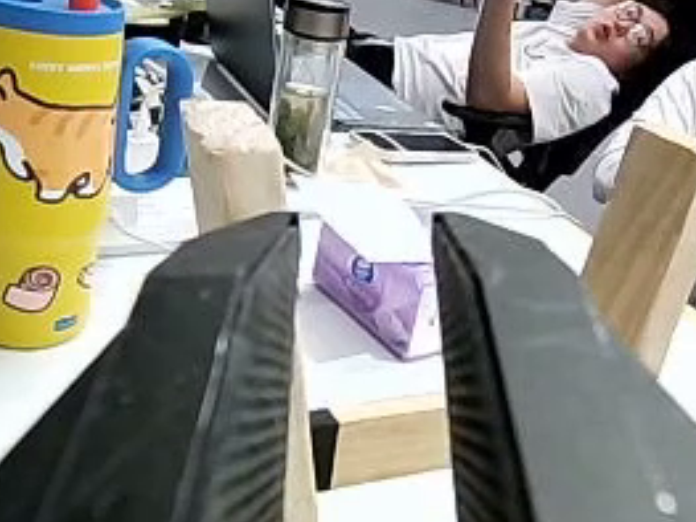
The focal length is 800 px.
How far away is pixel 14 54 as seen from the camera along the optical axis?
400 millimetres

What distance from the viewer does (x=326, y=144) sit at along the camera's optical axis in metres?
0.81

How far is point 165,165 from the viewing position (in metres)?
0.51

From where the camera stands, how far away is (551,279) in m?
0.08

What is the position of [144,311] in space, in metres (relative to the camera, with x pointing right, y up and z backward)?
(-0.018, -0.004, -0.073)

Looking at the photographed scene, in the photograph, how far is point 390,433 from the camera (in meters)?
0.25

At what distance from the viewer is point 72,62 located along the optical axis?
1.351 feet

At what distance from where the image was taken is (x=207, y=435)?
6.3cm

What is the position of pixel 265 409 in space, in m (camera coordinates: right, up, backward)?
(-0.008, -0.014, -0.076)

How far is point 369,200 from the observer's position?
0.57 meters

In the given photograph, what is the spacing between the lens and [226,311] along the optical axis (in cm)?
7.3
